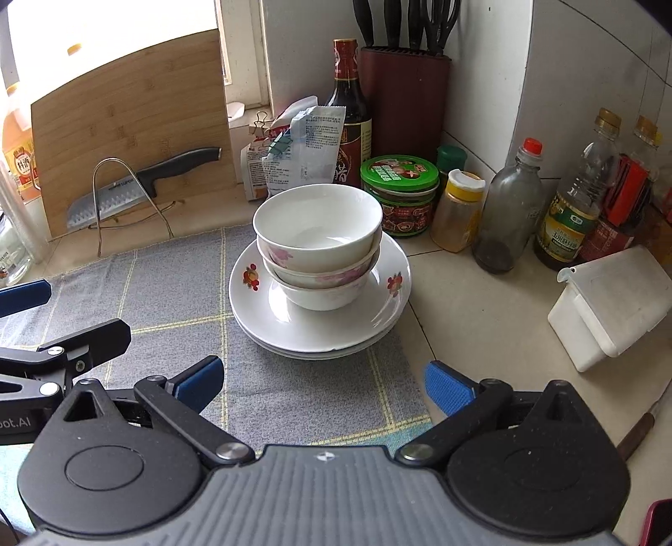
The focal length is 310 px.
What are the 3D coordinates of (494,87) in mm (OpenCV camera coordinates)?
(197, -232, 271)

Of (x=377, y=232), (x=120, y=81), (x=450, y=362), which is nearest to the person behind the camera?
(x=377, y=232)

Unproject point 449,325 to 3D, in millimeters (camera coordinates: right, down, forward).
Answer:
(129, 40, 305)

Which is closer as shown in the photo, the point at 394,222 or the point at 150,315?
the point at 150,315

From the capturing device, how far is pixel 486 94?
0.951 feet

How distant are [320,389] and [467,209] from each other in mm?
257

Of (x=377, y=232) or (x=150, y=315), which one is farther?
(x=150, y=315)

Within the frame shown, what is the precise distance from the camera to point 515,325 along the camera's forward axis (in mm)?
297

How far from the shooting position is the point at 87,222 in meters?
0.38

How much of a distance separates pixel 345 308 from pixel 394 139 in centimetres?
25.6

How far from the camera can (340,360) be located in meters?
0.28

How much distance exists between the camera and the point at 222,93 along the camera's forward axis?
0.35m

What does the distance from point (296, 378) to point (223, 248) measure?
0.21m

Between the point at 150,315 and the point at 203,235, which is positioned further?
the point at 203,235

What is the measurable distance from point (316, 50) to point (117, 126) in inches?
12.32

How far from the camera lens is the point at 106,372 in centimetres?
27.4

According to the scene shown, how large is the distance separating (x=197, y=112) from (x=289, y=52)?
164mm

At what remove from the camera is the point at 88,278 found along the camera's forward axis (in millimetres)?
373

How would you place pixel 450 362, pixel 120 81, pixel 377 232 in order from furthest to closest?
pixel 120 81 > pixel 450 362 > pixel 377 232

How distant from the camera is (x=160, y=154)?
0.37 meters

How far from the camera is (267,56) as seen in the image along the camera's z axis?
1.201ft

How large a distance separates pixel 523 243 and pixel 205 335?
0.37m

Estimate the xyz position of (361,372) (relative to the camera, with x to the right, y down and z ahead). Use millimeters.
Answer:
(33, 77, 274)
